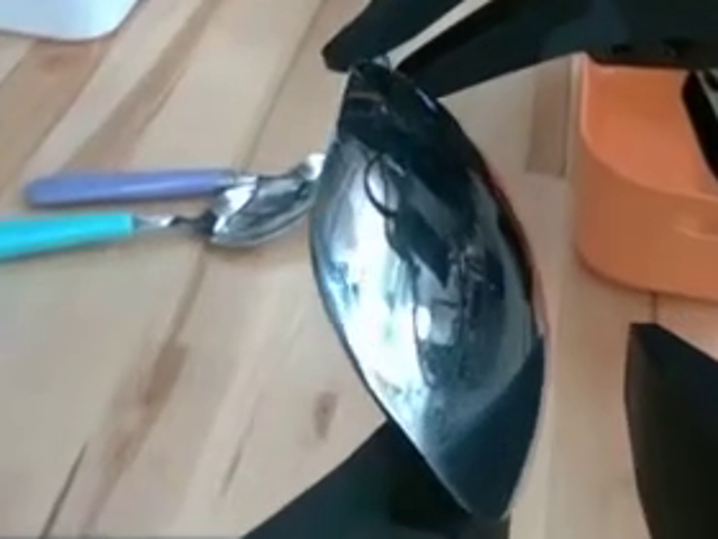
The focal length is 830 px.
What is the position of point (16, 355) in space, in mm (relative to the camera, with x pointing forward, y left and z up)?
(363, 134, -34)

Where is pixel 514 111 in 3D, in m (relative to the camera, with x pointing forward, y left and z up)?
(0.477, -0.091, 0.092)

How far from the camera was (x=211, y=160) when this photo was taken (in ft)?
1.449

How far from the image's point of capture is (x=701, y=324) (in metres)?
0.375

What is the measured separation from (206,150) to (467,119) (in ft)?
0.467

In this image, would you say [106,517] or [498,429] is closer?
[498,429]

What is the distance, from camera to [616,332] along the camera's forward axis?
0.373 metres

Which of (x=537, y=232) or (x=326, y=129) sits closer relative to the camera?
(x=537, y=232)

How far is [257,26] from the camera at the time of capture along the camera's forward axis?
52.2 centimetres

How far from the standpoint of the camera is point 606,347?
1.207 feet

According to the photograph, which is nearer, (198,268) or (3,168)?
(198,268)

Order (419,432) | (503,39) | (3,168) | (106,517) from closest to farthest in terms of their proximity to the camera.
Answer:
(419,432), (503,39), (106,517), (3,168)

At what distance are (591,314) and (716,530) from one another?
1.039 ft

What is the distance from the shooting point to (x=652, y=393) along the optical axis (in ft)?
0.294

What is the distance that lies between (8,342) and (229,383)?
9.0 centimetres

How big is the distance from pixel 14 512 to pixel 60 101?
231 mm

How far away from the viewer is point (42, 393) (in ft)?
1.153

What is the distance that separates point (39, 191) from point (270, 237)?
108 millimetres

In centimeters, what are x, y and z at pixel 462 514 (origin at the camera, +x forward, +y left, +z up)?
(6.3, -0.8, -1.8)

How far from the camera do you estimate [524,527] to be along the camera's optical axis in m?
0.314

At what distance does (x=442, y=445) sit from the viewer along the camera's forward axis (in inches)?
2.78

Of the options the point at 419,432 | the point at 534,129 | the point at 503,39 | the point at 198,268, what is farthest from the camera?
the point at 534,129

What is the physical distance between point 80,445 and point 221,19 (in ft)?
0.947
